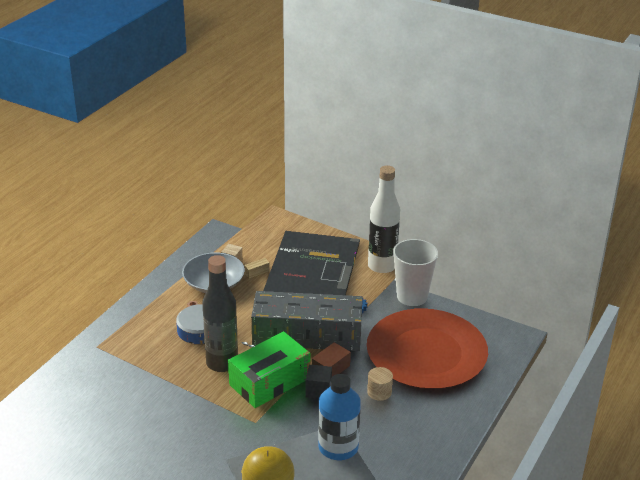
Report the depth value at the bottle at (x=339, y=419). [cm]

164 cm

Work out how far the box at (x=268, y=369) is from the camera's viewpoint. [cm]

190 cm

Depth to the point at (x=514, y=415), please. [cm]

270 cm

